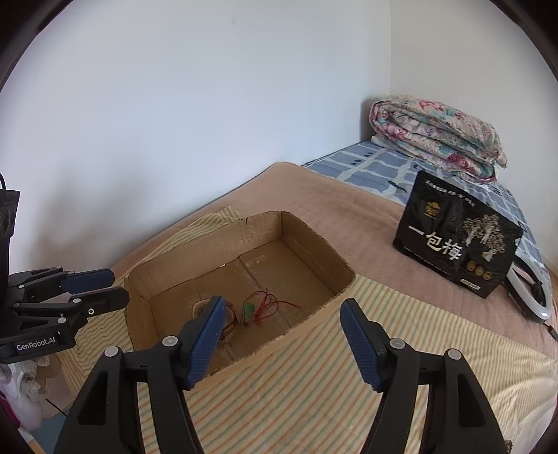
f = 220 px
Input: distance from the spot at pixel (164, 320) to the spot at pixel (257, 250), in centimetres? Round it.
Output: 18 cm.
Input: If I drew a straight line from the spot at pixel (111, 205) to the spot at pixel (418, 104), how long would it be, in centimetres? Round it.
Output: 117 cm.
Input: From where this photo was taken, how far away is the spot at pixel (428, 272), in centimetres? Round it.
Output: 31 cm.
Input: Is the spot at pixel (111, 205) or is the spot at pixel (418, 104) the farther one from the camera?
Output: The spot at pixel (418, 104).
